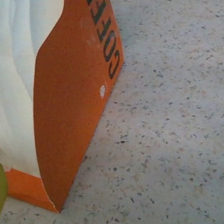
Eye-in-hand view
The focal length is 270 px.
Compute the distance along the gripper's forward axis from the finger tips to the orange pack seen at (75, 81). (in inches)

2.7

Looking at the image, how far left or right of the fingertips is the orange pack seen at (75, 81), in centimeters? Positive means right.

-3.6

